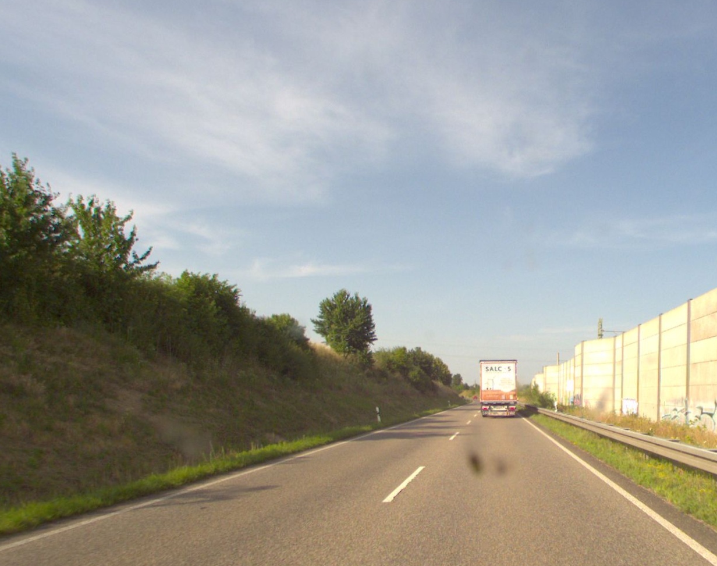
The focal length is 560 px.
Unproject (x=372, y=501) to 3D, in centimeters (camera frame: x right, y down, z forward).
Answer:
(21, 319, 816)

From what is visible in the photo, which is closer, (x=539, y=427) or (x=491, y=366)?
(x=539, y=427)

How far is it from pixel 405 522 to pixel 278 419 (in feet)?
63.0

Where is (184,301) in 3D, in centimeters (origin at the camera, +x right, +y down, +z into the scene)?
(-699, 98, 2663)

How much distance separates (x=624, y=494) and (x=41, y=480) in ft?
34.4

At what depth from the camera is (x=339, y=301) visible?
5856cm

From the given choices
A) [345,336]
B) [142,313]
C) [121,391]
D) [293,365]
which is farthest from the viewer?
[345,336]

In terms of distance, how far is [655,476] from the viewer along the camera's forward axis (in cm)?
882

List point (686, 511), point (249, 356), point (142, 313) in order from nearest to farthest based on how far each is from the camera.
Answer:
point (686, 511) → point (142, 313) → point (249, 356)

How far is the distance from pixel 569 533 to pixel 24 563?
544cm

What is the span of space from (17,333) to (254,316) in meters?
17.0

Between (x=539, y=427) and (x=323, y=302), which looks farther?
(x=323, y=302)

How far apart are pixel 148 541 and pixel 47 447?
8.06m

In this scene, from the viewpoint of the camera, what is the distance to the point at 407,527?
6.31 m

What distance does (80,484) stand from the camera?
12.0 metres

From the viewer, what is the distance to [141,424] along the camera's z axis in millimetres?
16976

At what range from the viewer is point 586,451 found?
45.4 ft

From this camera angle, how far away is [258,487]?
10125 millimetres

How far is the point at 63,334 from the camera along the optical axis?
20250 millimetres

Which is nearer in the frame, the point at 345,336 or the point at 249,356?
the point at 249,356

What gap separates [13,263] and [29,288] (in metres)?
1.22

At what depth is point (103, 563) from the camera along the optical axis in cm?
569

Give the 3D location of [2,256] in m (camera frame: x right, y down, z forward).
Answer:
(-9.21, -0.44, 18.29)
